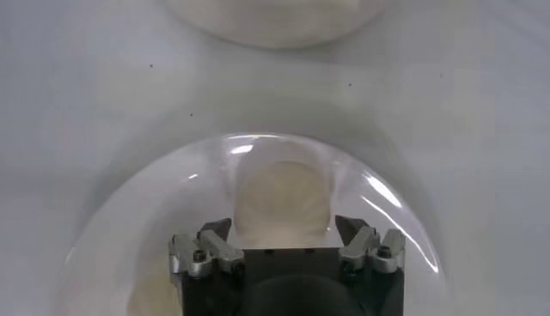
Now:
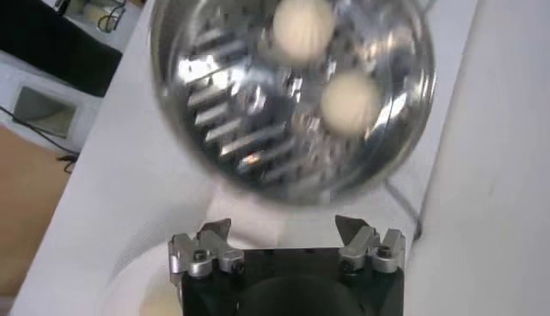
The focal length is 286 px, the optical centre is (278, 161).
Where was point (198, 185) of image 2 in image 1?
[186, 62]
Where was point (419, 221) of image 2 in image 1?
out of view
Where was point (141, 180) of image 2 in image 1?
[88, 77]
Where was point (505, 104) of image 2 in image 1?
out of view
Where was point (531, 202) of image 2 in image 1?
out of view
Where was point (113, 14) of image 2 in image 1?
out of view
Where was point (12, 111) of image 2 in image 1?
out of view
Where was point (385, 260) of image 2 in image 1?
on the gripper
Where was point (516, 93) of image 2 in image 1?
out of view
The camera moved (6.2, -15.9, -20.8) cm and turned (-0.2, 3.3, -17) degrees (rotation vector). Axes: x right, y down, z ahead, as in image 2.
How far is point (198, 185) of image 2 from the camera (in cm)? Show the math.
Match in image 1: (186, 62)
Lens distortion: small
Corrected for the turn = (186, 62) rotated by (0.2, -3.3, 17) degrees = (202, 34)
Shift in y = 34 - 185 = -151 px
Pixels from centre = 34 - 161 = -127 px
Depth = (focal length * move down - pixels from centre * move ahead) / shift = (286 * (-15.9) - (-127) * (-20.8)) / (-151) = (-4547.4 - 2641.6) / (-151) = -7189 / (-151) = 47.6 cm
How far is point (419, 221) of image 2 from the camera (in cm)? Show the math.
Match in image 1: out of view, so can't triangulate
Depth by eye ~ 53.7 cm
